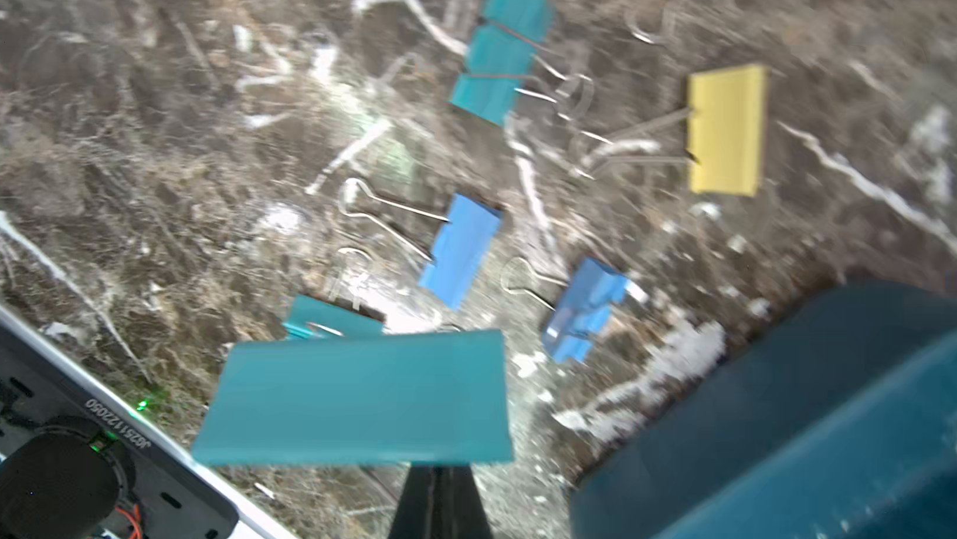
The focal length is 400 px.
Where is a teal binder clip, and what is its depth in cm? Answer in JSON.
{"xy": [517, 13], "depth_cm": 16.7}
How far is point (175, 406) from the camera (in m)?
0.25
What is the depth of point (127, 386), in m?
0.25
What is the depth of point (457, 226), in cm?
19.8
